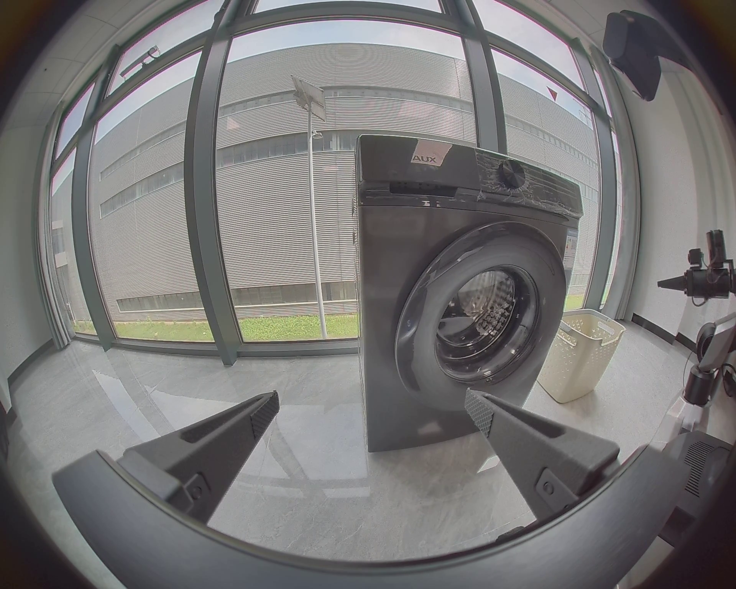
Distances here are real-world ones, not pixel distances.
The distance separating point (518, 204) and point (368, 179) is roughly 0.300 m.
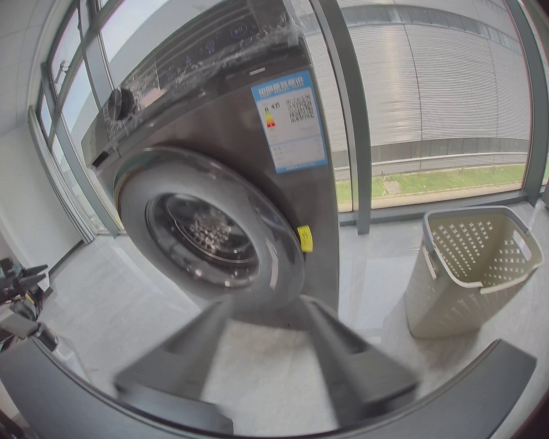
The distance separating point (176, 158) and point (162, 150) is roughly 0.029 m.
